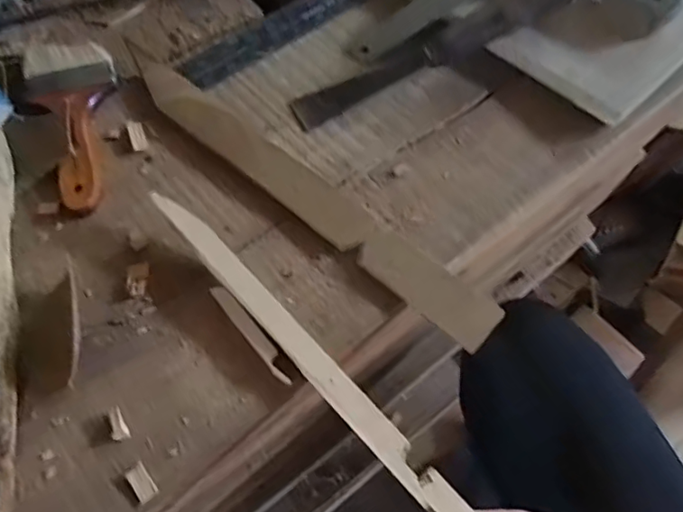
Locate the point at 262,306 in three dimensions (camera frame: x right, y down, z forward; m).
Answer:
(-0.051, 0.033, 0.352)

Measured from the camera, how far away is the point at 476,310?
365 millimetres

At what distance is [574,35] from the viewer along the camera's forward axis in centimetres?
51.8

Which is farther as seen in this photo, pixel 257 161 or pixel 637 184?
pixel 637 184

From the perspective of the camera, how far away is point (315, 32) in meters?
0.500

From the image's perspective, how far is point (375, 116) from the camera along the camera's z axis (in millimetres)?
450

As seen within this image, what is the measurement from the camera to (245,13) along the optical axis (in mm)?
527

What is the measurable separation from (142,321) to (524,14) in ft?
1.283

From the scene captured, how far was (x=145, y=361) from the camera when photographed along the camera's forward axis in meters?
0.348

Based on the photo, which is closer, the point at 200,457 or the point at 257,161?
the point at 200,457

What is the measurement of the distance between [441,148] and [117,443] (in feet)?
1.023

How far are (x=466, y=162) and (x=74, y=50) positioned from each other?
1.142 feet

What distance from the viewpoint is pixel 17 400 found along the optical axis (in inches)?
12.64

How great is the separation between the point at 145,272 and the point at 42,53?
24.3 centimetres

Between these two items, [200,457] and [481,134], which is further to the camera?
[481,134]

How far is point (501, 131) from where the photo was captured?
444mm

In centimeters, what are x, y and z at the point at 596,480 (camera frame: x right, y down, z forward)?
(18.6, 16.4, 39.5)

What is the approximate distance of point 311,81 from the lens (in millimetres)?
469

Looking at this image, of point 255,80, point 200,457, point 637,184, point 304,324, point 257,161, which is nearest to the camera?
point 200,457

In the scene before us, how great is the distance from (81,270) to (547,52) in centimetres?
40.8

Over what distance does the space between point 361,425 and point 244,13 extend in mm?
408

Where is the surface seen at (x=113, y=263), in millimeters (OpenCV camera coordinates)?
(-159, 5, 378)

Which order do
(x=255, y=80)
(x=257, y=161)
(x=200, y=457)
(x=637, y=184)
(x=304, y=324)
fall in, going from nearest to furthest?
(x=200, y=457) → (x=304, y=324) → (x=257, y=161) → (x=255, y=80) → (x=637, y=184)
